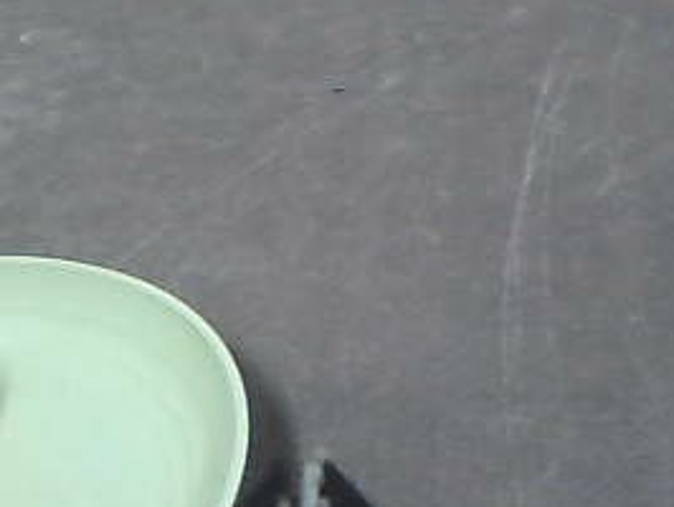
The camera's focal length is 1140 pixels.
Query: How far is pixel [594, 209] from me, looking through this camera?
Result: Approx. 41.2 centimeters
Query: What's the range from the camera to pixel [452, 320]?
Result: Approx. 36.3 centimeters
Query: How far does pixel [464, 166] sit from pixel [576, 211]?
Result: Approx. 5.5 centimeters
